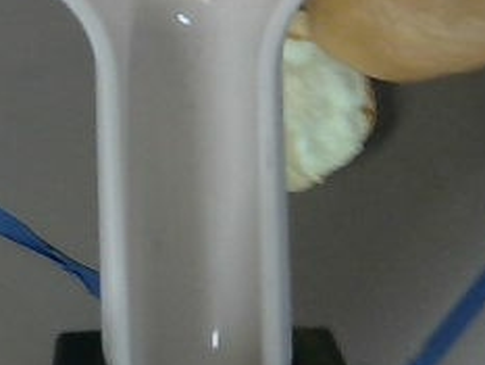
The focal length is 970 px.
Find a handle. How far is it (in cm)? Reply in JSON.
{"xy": [192, 213], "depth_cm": 16.3}
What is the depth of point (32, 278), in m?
0.381
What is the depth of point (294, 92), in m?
0.333
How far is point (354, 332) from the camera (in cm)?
38.2
